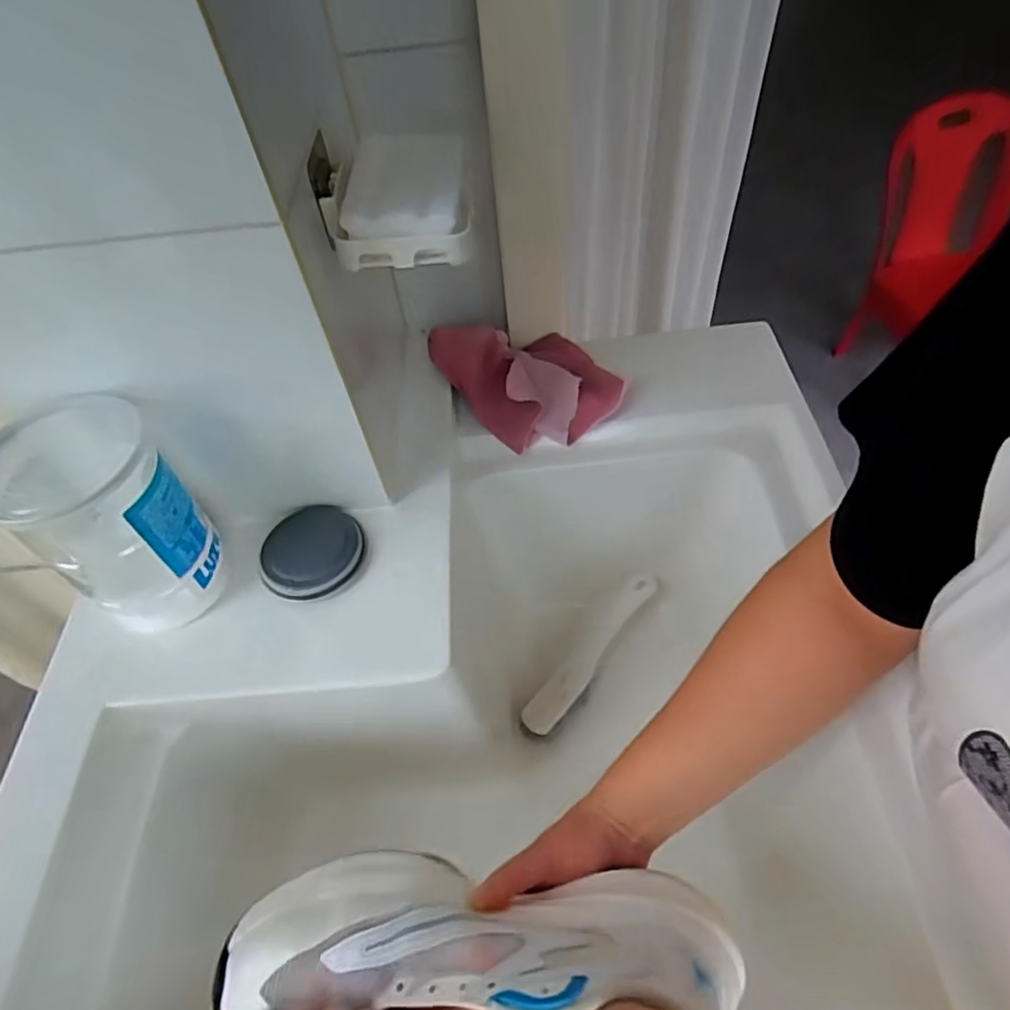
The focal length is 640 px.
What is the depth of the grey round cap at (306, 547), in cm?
49.9
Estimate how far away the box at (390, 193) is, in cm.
41.1
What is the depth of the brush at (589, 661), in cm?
67.1
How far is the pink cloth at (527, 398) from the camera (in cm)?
62.0
